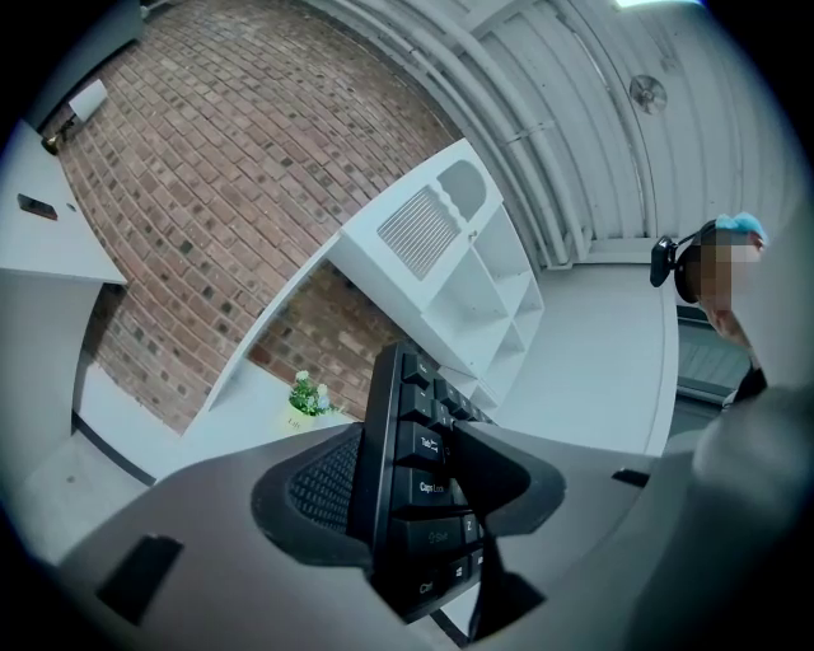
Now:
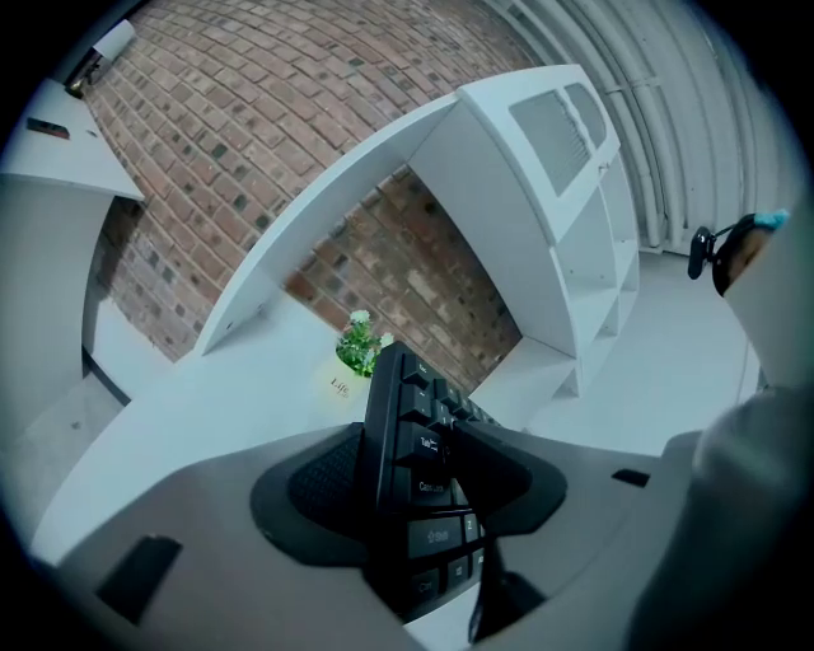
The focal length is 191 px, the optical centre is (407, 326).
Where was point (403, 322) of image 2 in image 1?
[340, 371]
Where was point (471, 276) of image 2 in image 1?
[389, 329]
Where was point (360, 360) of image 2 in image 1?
[305, 404]
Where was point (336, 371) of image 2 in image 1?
[291, 414]
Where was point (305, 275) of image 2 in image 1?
[262, 345]
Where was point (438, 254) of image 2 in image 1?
[359, 317]
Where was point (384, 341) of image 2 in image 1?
[320, 390]
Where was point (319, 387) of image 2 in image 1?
[281, 425]
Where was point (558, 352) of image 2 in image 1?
[465, 375]
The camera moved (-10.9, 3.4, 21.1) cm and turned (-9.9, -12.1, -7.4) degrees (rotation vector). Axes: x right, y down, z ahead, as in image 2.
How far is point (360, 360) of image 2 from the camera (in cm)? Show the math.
In image 1: (305, 404)
Lens distortion: too large to triangulate
Depth ~ 34.4 cm
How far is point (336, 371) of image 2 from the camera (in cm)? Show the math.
In image 1: (291, 414)
Lens distortion: too large to triangulate
Depth ~ 34.8 cm
